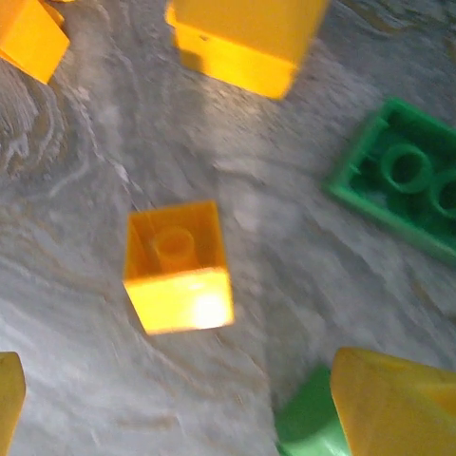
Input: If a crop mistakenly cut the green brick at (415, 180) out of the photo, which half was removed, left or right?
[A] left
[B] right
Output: B
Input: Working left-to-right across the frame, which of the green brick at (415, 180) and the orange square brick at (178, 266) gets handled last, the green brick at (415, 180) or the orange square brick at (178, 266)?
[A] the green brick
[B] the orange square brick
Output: A
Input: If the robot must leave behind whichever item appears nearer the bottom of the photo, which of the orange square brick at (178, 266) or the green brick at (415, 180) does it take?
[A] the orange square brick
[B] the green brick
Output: B
